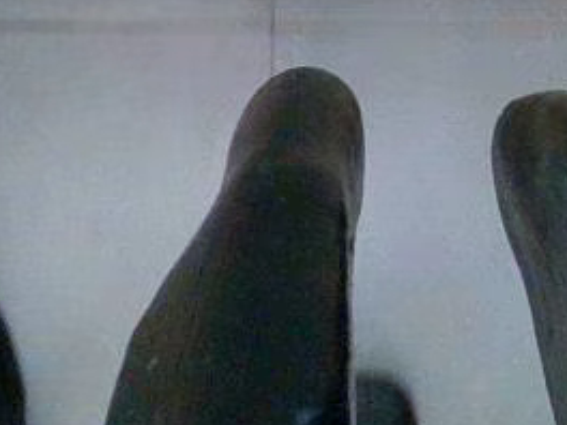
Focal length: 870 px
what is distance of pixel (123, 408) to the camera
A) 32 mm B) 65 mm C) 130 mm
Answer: B
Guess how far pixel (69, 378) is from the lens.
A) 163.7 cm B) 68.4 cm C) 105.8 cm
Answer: B
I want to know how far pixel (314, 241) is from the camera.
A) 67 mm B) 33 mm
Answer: A
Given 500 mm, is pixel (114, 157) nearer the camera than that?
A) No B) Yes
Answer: A
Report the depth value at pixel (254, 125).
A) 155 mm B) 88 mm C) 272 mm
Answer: B
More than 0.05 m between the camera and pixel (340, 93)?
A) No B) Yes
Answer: B
